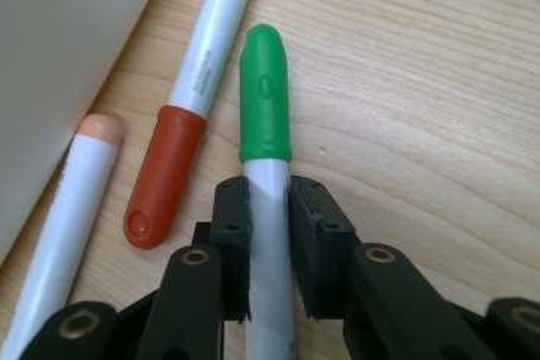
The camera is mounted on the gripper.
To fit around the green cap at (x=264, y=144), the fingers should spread 1.3 cm.
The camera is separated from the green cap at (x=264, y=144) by 8.6 cm.
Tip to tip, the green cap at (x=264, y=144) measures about 3.7 cm.
